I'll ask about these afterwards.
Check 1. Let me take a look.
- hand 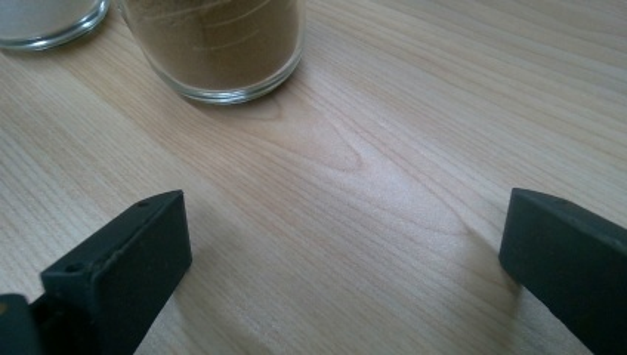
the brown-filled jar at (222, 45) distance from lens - 9 centimetres
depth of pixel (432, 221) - 9 centimetres
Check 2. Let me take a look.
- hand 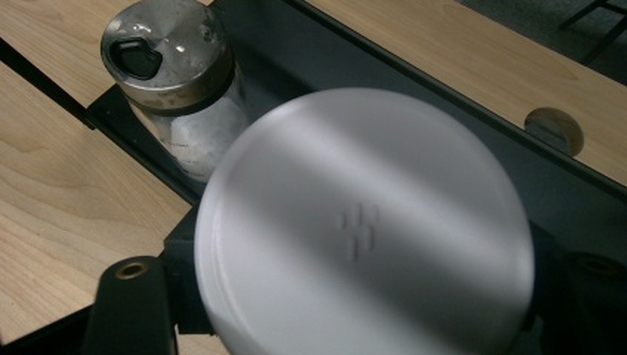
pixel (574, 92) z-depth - 29 centimetres
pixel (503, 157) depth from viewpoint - 26 centimetres
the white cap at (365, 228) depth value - 7 centimetres
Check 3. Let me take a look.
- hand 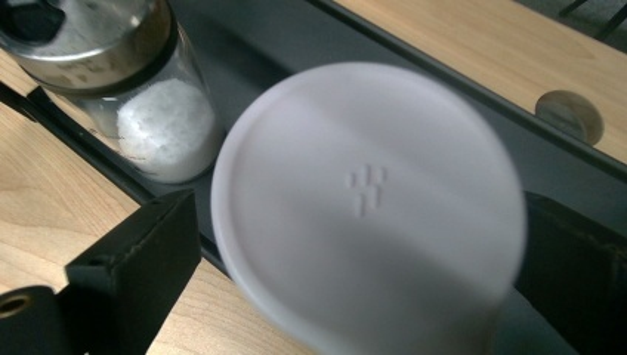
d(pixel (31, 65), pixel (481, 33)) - 29 centimetres
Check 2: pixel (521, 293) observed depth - 7 centimetres
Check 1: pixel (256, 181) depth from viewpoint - 10 centimetres
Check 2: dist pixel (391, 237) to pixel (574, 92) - 32 centimetres
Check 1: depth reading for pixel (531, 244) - 7 centimetres
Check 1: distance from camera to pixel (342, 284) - 8 centimetres
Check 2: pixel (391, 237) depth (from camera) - 7 centimetres
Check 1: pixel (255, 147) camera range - 10 centimetres
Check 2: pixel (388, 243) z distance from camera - 7 centimetres
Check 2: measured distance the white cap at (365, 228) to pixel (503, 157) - 23 centimetres
